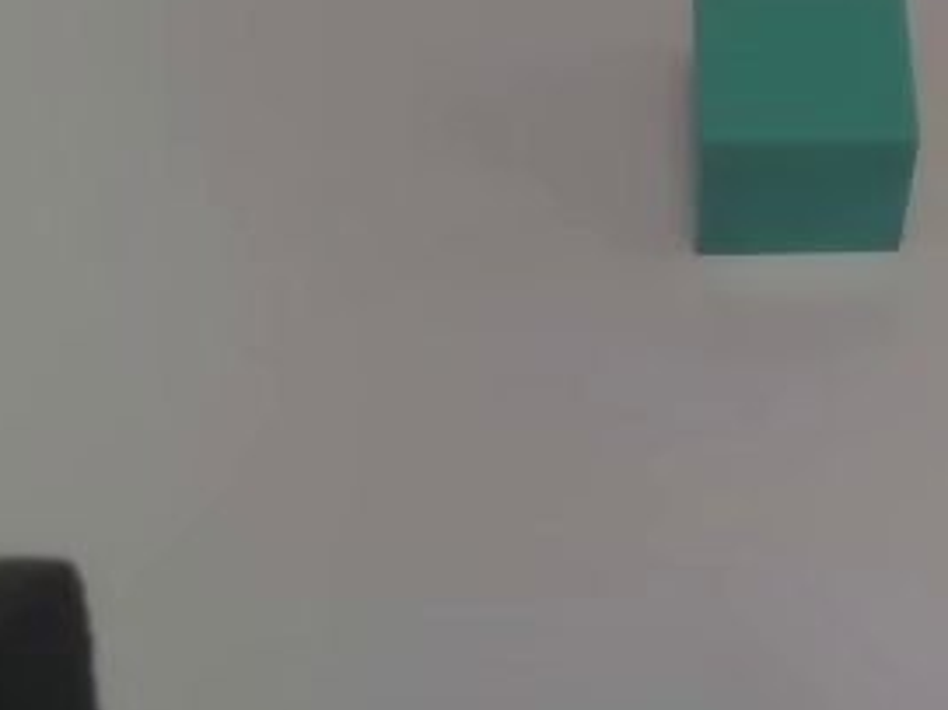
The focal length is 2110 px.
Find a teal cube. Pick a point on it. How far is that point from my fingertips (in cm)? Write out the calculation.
Where the fingertips would meet: pixel (780, 624), depth ≈ 12.4 cm
Teal cube: pixel (809, 120), depth ≈ 35.7 cm
Ahead = object depth - fingertip depth = 35.7 - 12.4 = 23.3 cm
Right of the fingertips ≈ 1.1 cm
Down from the fingertips ≈ -2.8 cm
Straight-line distance = √(ahead² + right² + down²) = √(23.3² + 1.1² + (-2.8)²) = 23.5 cm
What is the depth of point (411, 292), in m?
0.385
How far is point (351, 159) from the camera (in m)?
0.402
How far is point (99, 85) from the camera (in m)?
0.411
